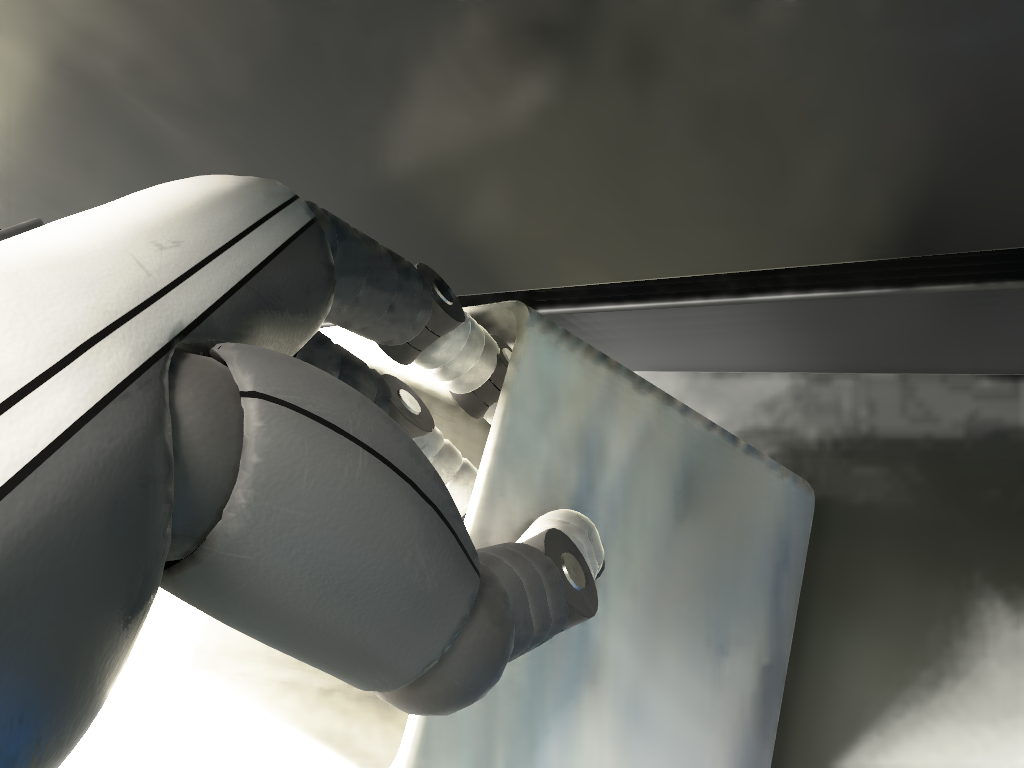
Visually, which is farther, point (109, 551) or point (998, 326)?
point (998, 326)

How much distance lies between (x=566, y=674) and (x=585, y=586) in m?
0.039

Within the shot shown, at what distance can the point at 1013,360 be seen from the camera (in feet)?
0.782

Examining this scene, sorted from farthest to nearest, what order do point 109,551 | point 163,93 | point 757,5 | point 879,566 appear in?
1. point 879,566
2. point 163,93
3. point 757,5
4. point 109,551

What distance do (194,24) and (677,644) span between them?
181 mm

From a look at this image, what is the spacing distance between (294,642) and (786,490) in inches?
6.94

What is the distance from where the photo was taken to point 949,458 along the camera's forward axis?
0.247 metres

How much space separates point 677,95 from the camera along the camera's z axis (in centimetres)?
15.1

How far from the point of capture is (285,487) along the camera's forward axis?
8.4 cm

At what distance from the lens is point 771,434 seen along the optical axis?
290mm

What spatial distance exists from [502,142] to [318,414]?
0.112m

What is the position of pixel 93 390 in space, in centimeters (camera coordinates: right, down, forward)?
(-3.5, 0.1, 6.9)

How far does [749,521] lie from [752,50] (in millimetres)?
129

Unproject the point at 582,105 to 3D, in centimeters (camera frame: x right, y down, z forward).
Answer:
(1.4, -5.5, 16.2)

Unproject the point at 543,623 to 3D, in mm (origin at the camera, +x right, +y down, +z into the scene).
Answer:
(5, 37, 126)

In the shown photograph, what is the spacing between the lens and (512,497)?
166 millimetres

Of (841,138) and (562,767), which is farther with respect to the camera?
(562,767)

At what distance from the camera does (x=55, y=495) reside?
0.062m

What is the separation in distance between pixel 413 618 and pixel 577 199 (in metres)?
0.122

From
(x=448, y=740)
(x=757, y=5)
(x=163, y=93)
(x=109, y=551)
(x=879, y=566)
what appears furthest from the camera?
(x=879, y=566)

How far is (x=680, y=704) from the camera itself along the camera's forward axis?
0.659ft

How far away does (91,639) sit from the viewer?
6.6cm

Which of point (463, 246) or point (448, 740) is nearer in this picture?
point (448, 740)
